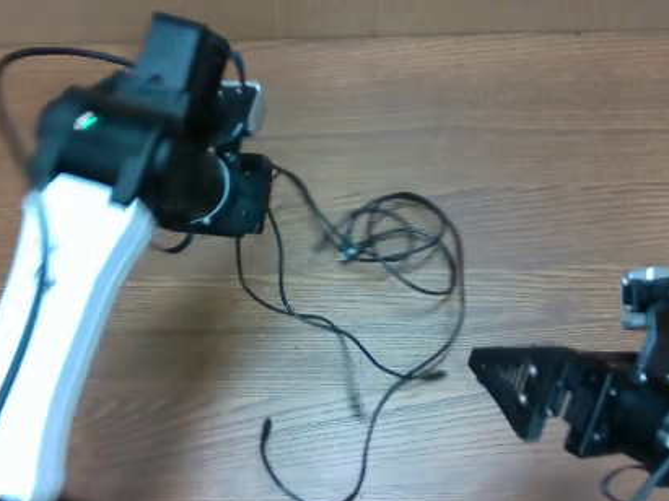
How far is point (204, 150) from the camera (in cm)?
56.4
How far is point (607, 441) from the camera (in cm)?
49.8
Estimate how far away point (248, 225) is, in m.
0.599
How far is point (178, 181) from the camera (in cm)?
47.2
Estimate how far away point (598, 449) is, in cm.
49.6
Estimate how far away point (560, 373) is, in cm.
47.6
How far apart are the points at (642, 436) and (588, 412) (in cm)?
3.6
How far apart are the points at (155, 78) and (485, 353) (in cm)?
30.0
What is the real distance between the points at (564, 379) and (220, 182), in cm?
28.8
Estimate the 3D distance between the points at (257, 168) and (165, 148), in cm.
16.5
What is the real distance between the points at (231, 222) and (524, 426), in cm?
27.6
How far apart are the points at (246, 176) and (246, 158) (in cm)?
1.5
